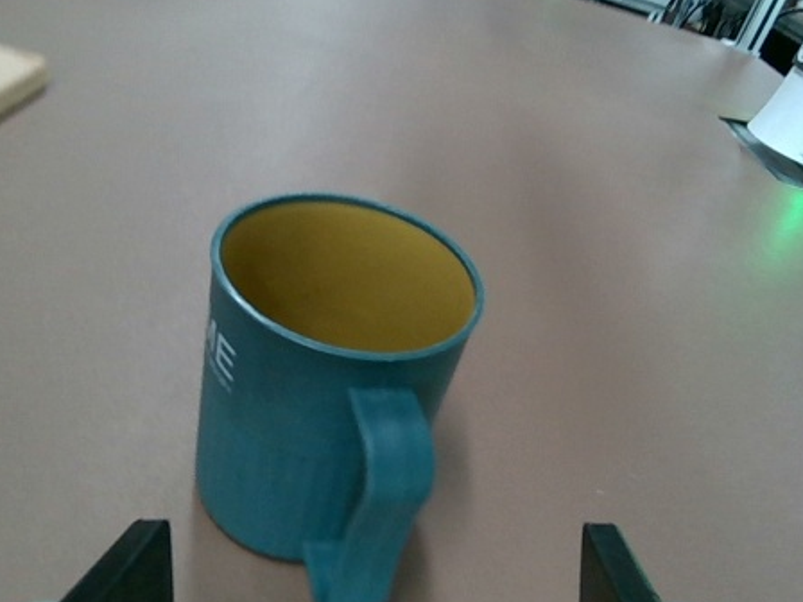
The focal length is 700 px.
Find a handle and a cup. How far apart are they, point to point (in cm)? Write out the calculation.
Handle: pixel (352, 570), depth ≈ 19.0 cm
Cup: pixel (343, 301), depth ≈ 24.8 cm
Offset across the image ≈ 7.2 cm
Depth offset = 24.8 - 19.0 = 5.8 cm
Distance = √(offset across the image² + depth offset²) = √(7.2² + 5.8²) = 9.2 cm
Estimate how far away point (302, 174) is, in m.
0.449
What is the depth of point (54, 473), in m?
0.230
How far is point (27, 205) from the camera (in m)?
0.345
